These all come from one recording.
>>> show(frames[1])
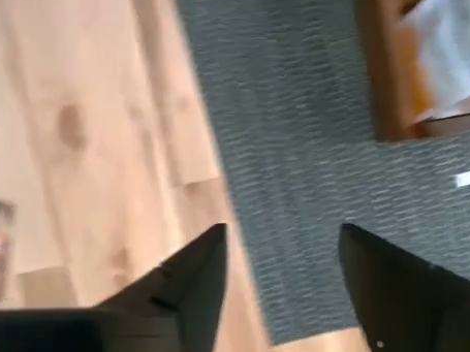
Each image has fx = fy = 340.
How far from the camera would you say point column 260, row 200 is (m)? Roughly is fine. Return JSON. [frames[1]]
{"answer_m": 0.24}

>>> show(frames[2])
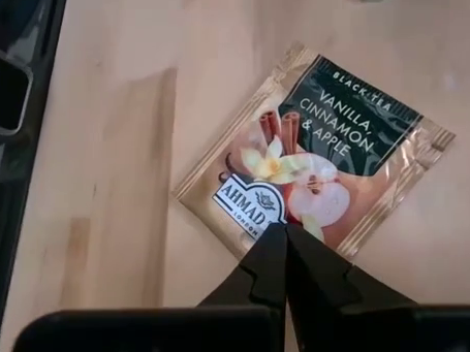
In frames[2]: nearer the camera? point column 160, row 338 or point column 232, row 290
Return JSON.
{"answer": "point column 160, row 338"}

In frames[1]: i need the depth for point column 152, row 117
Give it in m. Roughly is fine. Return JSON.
{"answer_m": 0.25}

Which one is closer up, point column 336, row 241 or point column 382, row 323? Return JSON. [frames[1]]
{"answer": "point column 382, row 323"}

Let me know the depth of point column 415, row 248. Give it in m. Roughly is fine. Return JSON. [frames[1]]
{"answer_m": 0.24}

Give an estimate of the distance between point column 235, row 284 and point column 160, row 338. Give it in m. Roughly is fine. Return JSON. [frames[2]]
{"answer_m": 0.03}

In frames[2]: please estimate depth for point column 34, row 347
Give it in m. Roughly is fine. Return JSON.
{"answer_m": 0.04}

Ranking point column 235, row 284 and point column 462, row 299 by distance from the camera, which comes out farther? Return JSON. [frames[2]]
{"answer": "point column 462, row 299"}

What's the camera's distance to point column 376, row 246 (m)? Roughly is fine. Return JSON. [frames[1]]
{"answer_m": 0.08}

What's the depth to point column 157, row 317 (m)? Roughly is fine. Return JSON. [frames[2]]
{"answer_m": 0.03}

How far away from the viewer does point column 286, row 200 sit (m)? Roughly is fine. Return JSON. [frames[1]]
{"answer_m": 0.24}

